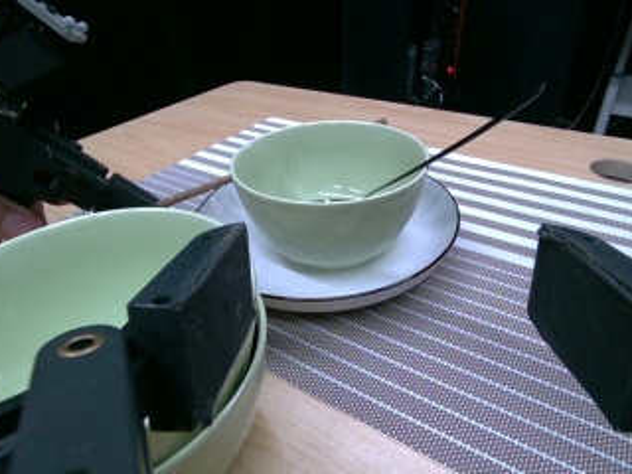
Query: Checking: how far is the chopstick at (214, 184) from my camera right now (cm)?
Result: 32.1 cm
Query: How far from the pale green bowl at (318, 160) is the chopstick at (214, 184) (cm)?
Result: 8.0 cm
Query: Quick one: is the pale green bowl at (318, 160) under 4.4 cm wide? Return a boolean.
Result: false
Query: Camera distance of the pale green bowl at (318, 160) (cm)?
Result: 32.0 cm
